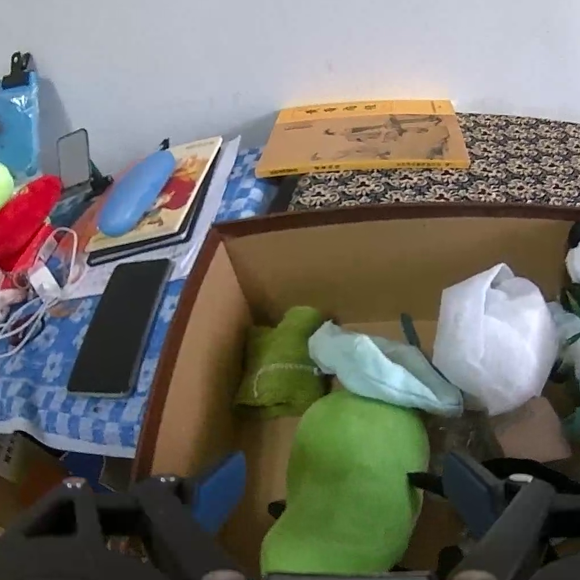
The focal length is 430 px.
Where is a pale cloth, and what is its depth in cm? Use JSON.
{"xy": [384, 368], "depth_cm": 21.2}
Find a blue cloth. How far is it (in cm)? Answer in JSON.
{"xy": [22, 385], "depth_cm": 34.5}
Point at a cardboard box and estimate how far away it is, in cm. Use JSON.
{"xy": [223, 294], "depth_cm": 26.5}
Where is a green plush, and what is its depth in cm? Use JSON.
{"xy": [355, 489], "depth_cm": 17.8}
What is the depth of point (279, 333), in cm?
28.1
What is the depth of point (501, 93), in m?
0.515
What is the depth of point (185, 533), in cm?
7.2
